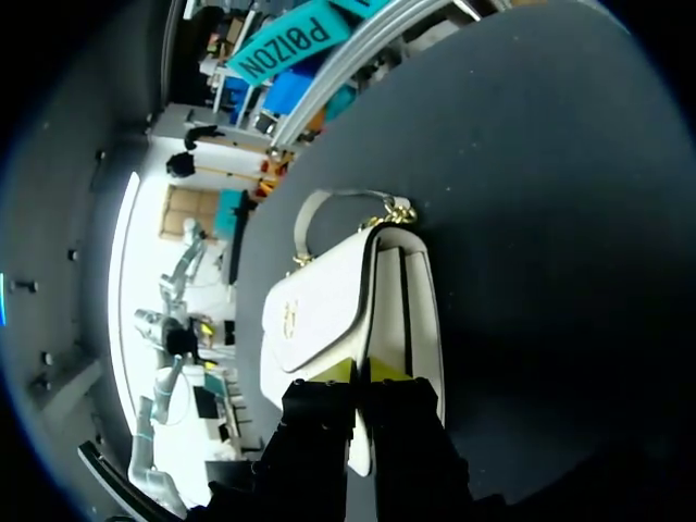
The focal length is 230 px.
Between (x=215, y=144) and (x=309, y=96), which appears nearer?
(x=309, y=96)

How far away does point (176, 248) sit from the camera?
2533 mm

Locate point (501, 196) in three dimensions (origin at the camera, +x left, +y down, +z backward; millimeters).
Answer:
(-78, -40, -104)

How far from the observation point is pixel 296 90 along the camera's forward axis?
0.559 metres

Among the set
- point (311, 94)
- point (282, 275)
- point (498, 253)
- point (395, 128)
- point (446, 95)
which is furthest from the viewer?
point (311, 94)

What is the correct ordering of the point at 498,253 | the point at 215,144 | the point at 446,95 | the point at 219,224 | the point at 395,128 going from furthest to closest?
the point at 215,144 → the point at 219,224 → the point at 395,128 → the point at 446,95 → the point at 498,253

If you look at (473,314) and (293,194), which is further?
(293,194)

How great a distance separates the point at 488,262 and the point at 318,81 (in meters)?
0.724

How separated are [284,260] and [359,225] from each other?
0.213 metres

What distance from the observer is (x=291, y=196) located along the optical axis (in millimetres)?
397

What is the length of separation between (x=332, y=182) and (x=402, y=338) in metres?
0.216

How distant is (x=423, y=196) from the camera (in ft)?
0.496

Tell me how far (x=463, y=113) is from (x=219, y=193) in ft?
12.181

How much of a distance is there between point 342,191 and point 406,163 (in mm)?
86

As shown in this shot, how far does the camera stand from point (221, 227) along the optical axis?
139.0 centimetres

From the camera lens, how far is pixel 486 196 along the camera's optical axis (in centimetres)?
11.2

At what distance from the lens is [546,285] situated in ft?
0.268

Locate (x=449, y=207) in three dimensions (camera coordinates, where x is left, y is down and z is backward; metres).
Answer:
(-0.056, -0.039, -0.133)

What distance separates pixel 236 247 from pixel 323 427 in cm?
162.7

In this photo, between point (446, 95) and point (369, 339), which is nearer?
point (369, 339)

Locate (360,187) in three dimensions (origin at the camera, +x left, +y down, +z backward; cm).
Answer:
(-0.1, -8.1, -21.7)

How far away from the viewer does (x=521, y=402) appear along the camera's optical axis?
0.079 m

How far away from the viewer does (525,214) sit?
0.305 feet
